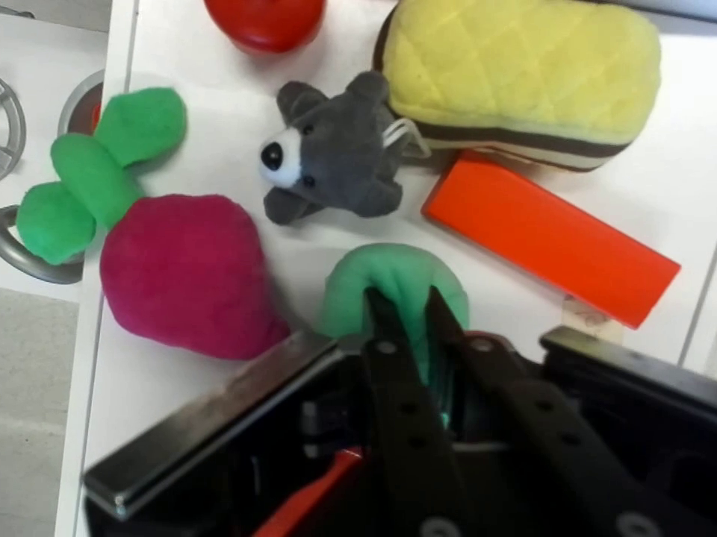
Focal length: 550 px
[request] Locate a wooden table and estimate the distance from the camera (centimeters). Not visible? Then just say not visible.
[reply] not visible
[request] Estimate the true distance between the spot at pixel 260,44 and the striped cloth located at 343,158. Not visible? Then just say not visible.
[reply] not visible
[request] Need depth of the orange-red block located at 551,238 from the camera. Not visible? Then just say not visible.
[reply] ~21 cm
